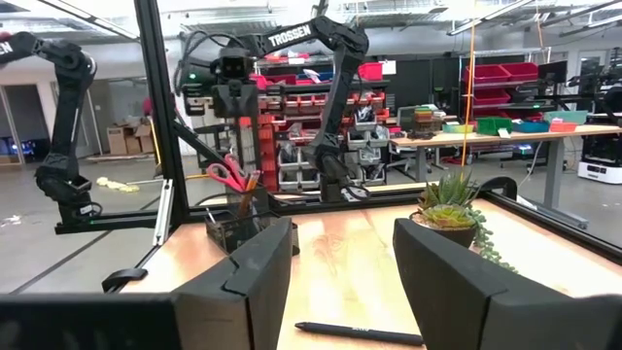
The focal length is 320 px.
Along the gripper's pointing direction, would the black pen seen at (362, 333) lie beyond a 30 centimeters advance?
No.
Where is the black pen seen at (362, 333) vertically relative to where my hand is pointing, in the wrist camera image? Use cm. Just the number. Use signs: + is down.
+22.3
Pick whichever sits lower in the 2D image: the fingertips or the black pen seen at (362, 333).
The black pen seen at (362, 333).
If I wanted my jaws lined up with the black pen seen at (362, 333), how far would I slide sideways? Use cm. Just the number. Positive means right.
+4.3
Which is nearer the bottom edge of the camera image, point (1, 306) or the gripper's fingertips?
Point (1, 306).
